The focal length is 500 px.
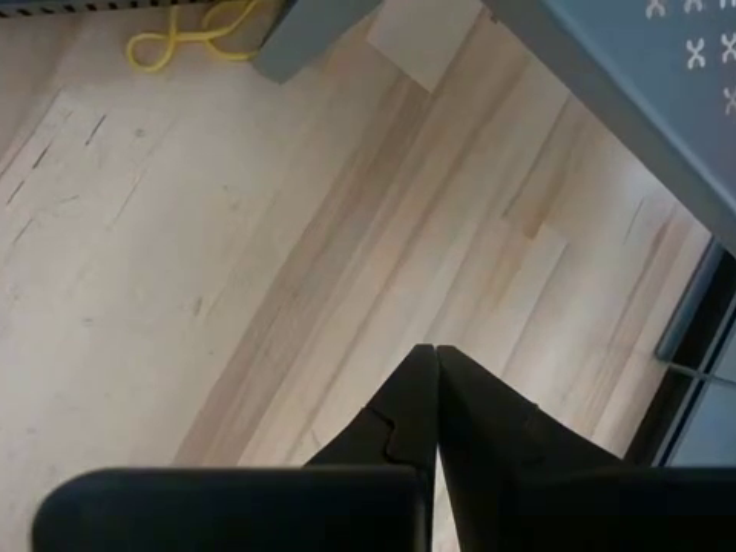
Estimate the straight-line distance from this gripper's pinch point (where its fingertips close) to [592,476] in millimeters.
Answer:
65

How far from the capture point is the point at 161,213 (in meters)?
0.212

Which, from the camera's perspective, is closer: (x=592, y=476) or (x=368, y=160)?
(x=592, y=476)

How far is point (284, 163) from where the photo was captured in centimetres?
22.6

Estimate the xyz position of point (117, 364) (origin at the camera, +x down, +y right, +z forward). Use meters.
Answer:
(0.037, -0.105, 0.214)

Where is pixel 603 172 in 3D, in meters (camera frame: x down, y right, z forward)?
(-0.063, 0.144, 0.293)

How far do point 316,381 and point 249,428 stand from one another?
38mm

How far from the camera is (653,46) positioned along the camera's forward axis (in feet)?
0.325

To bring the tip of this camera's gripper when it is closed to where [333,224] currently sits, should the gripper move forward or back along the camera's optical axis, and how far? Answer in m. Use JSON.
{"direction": "forward", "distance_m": 0.130}

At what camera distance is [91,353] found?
8.24 inches

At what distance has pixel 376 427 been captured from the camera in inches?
2.66

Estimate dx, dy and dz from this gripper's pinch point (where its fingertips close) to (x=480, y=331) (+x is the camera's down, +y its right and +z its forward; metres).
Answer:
(0.013, 0.047, 0.169)

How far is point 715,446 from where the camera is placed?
35.0 centimetres

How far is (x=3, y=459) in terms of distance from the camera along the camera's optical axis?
0.667 ft

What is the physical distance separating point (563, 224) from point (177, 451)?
9.35 inches

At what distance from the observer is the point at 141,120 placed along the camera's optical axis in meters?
0.204

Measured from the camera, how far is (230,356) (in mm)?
230

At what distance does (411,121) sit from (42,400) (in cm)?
20.2

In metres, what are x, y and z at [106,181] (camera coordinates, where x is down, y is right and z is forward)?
(-0.038, -0.104, 0.203)

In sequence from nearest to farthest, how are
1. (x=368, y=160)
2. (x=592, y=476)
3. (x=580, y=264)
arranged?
(x=592, y=476) → (x=368, y=160) → (x=580, y=264)

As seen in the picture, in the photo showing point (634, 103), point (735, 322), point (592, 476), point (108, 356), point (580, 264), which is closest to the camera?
point (592, 476)

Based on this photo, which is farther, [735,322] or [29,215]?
[735,322]

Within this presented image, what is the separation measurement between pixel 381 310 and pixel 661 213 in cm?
20.6

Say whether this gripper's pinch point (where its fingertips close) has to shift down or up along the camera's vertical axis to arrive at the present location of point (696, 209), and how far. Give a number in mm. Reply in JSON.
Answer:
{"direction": "up", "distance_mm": 37}

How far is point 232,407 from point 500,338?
150mm

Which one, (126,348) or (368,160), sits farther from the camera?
(368,160)

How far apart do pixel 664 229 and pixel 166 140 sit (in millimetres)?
303
